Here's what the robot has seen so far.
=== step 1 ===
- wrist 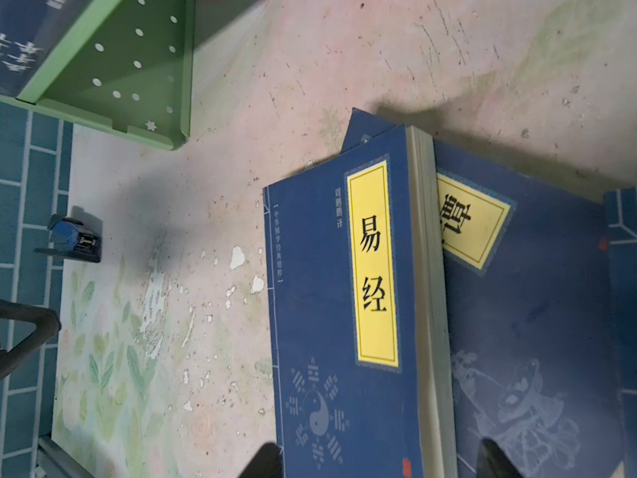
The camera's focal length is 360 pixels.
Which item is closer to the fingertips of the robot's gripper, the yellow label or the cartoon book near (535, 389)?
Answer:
cartoon book
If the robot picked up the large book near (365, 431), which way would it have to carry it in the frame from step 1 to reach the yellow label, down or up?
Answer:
up
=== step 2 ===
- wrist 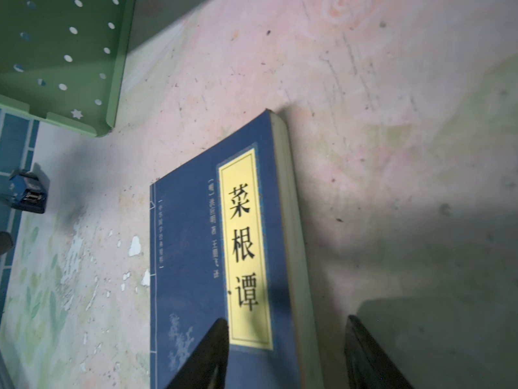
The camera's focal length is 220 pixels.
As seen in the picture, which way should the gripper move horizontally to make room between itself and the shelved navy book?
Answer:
right
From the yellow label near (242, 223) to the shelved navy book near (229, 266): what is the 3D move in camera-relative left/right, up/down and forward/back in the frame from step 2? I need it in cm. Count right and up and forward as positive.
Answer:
-0.7, -2.1, +0.2
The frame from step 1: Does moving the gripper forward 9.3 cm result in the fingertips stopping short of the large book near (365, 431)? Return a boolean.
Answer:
false
